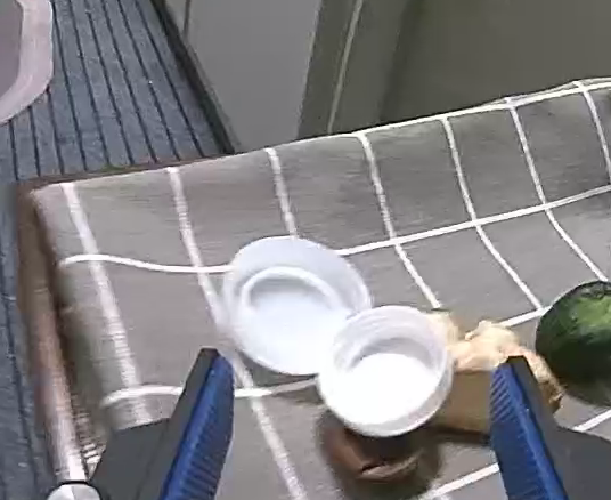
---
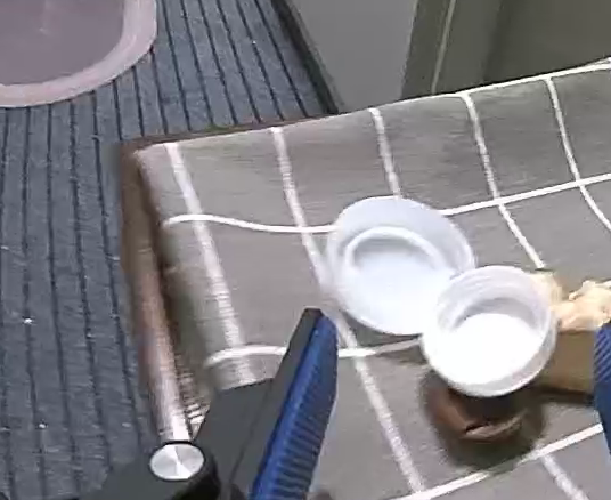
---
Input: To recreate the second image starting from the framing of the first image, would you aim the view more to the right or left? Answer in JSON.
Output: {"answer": "left"}
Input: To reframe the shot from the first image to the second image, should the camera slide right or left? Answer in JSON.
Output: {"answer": "left"}
